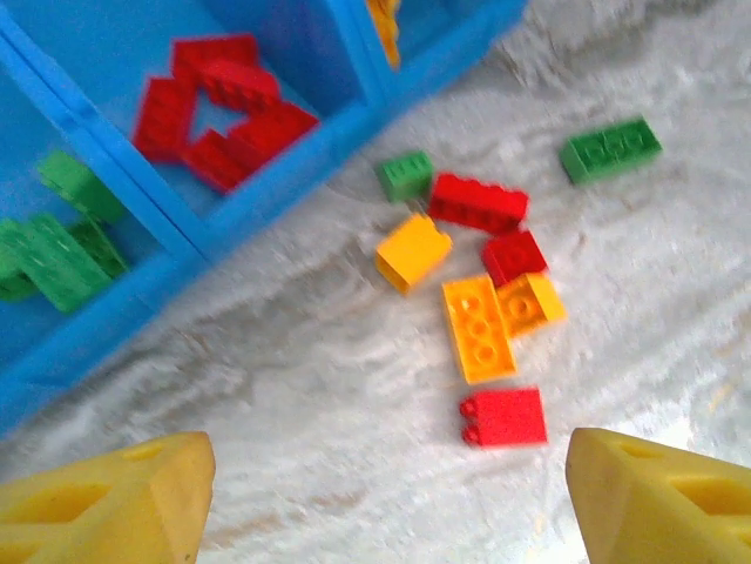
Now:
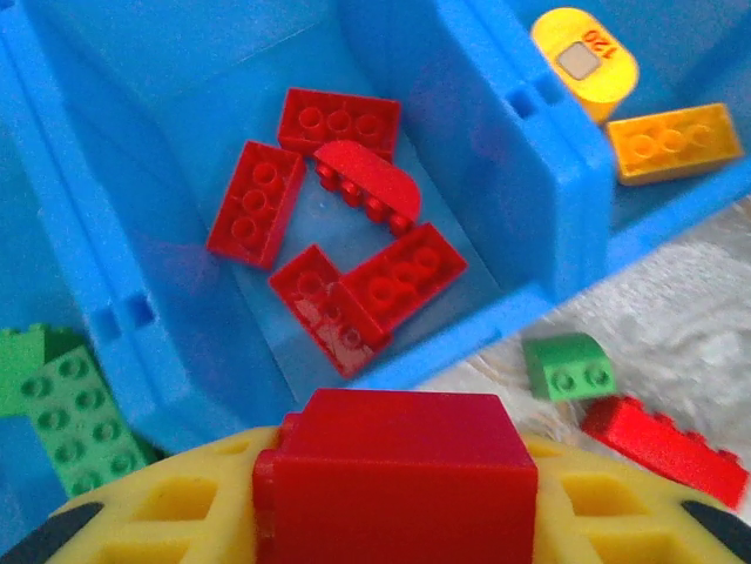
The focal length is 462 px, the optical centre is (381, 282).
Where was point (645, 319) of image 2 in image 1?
[456, 142]
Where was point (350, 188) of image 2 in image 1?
[229, 89]
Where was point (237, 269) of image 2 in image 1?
[159, 169]
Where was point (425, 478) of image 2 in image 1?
moved
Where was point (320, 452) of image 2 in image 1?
on the gripper
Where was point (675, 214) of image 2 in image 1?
[436, 49]
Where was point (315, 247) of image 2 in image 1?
[211, 130]
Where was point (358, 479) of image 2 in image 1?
moved
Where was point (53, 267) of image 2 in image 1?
[10, 199]
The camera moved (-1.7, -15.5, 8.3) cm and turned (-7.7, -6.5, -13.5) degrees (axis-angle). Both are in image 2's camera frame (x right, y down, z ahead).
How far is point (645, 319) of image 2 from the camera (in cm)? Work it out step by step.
Same point in image 1: (456, 142)
Lens distortion: small
With the camera's turn undone = (456, 142) rotated by (7.7, 6.5, 13.5) degrees = (557, 96)
Disparity in y = 96 - 319 = -223 px
Pixels from centre = 96 - 282 = -186 px
Depth = (focal length · move down - pixels from centre · move ahead) / disparity = (462 · (-15.5) - (-186) · 8.3) / (-223) = (-7161 - (-1543.8)) / (-223) = -5617.2 / (-223) = 25.2 cm
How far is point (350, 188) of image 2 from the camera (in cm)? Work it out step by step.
Same point in image 1: (229, 89)
Lens distortion: small
With the camera's turn undone = (229, 89) rotated by (7.7, 6.5, 13.5) degrees = (334, -8)
Disparity in y = -8 - 188 = -196 px
Pixels from centre = -8 - 282 = -290 px
Depth = (focal length · move down - pixels from centre · move ahead) / disparity = (462 · (-15.5) - (-290) · 8.3) / (-196) = (-7161 - (-2407)) / (-196) = -4754 / (-196) = 24.3 cm
